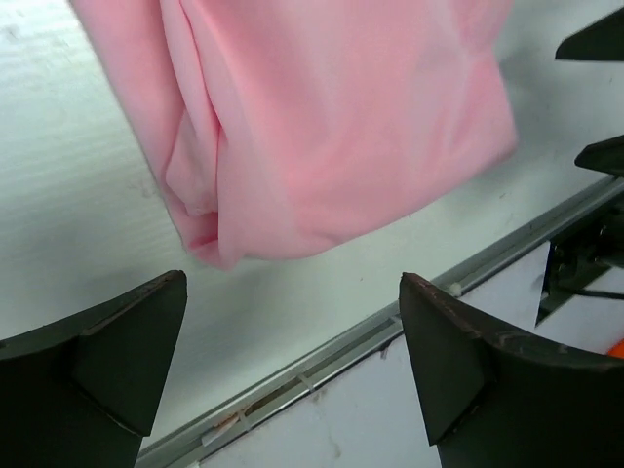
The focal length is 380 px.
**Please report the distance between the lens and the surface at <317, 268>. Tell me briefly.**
It's 26.1 cm away.

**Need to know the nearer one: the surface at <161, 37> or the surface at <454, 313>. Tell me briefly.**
Should be the surface at <454, 313>.

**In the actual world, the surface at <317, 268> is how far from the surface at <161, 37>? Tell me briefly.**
Roughly 16.1 cm.

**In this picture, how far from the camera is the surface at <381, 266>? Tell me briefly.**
That's 29.2 cm.

